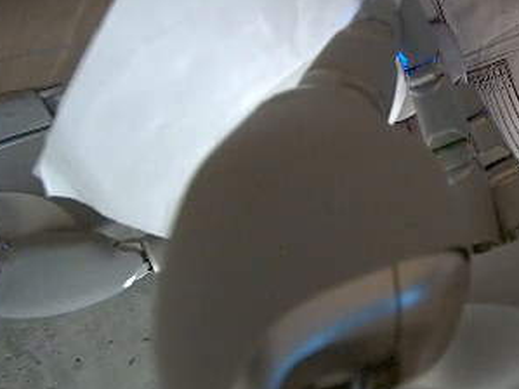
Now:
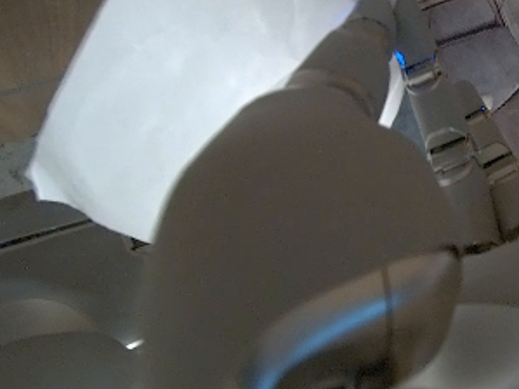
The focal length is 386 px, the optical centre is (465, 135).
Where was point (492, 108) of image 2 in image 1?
hidden
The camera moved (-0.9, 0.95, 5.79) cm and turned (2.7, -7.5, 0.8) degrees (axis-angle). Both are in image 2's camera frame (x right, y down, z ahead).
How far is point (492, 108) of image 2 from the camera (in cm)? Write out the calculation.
Match in image 1: hidden, so can't triangulate
Depth ≈ 60.8 cm
